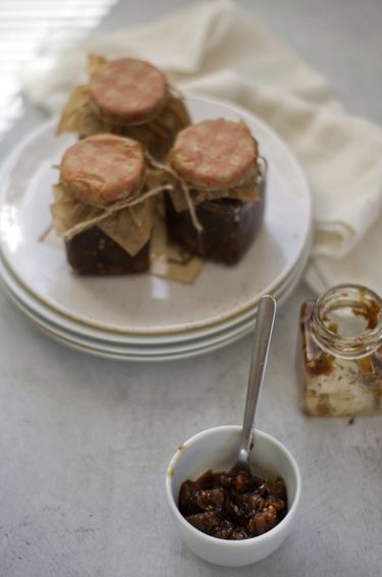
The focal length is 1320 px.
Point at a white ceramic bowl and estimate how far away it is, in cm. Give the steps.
Pixel: (221, 460)
Edges: (221, 426), (243, 564)
Size in pixels = √((243 − 221)² + (564 − 426)²) = 140 px
Actual size ≈ 8.3 cm
Distance from the camera = focal length × actual size ÷ size in pixels = 1320 × 8.3 ÷ 140 = 78.3 cm
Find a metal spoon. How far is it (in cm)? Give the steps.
Pixel: (256, 374)
Edges: (241, 468), (268, 295)
Size in pixels = √((268 − 241)² + (468 − 295)²) = 175 px
Actual size ≈ 10.4 cm
Distance from the camera = focal length × actual size ÷ size in pixels = 1320 × 10.4 ÷ 175 = 78.4 cm
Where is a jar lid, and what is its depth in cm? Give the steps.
Pixel: (214, 154)
Edges: (169, 157), (257, 151)
Size in pixels = √((257 − 169)² + (157 − 151)²) = 88 px
Actual size ≈ 5.8 cm
Distance from the camera = focal length × actual size ÷ size in pixels = 1320 × 5.8 ÷ 88 = 87.0 cm
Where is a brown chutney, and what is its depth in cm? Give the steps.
Pixel: (233, 504)
Edges: (178, 503), (286, 505)
Size in pixels = √((286 − 178)² + (505 − 503)²) = 108 px
Actual size ≈ 6.3 cm
Distance from the camera = focal length × actual size ÷ size in pixels = 1320 × 6.3 ÷ 108 = 77.0 cm
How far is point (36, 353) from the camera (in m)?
0.90
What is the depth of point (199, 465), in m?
0.80
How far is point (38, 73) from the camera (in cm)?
107.5
